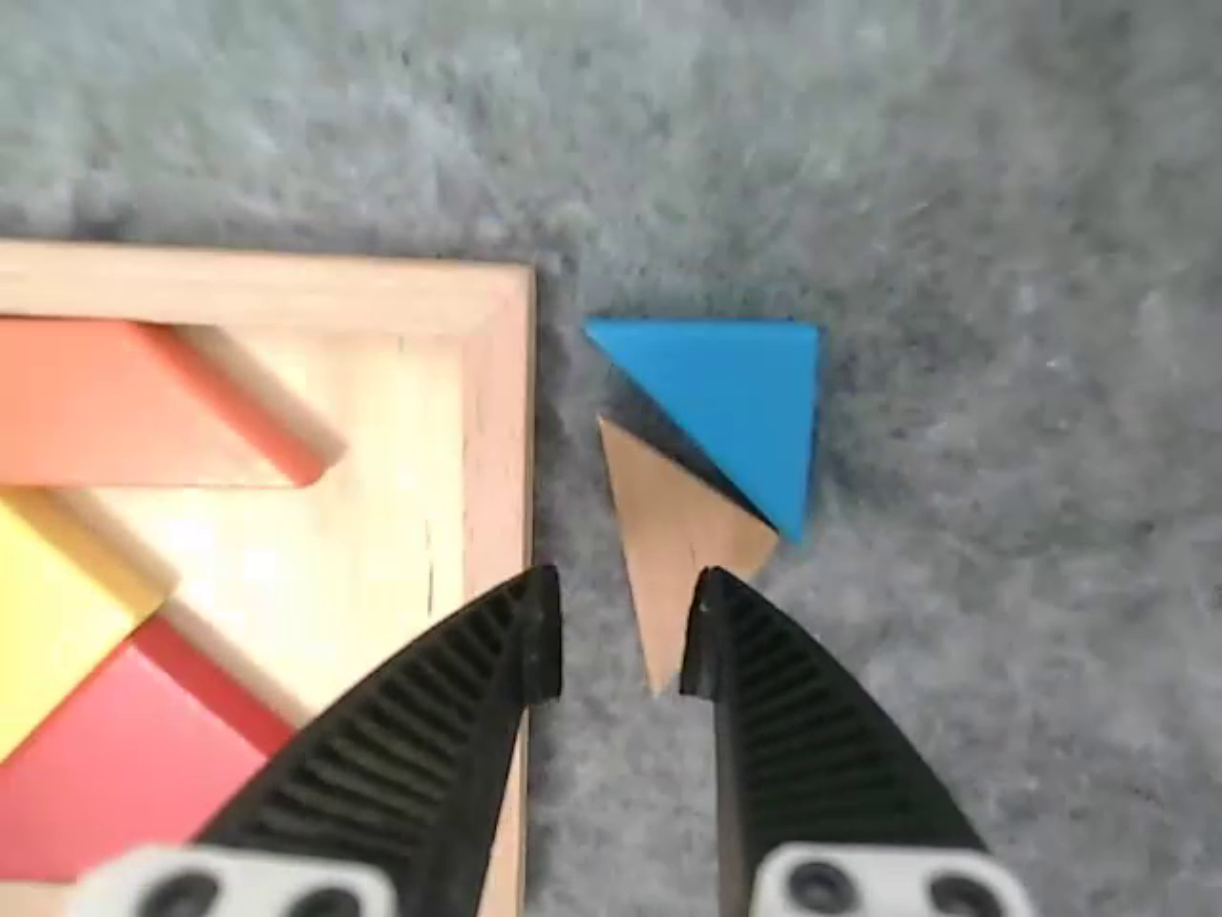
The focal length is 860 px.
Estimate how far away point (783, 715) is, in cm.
9.7
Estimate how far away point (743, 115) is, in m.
0.12
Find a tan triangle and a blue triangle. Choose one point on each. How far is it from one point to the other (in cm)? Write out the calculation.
Tan triangle: at (680, 530), depth ≈ 14.0 cm
Blue triangle: at (736, 383), depth ≈ 12.9 cm
Offset across the image ≈ 2.4 cm
Depth offset = 14.0 − 12.9 = 1.1 cm
Straight-line distance = √(offset across the image² + depth offset²) = √(2.4² + 1.1²) = 2.6 cm
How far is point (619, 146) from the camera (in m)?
0.13
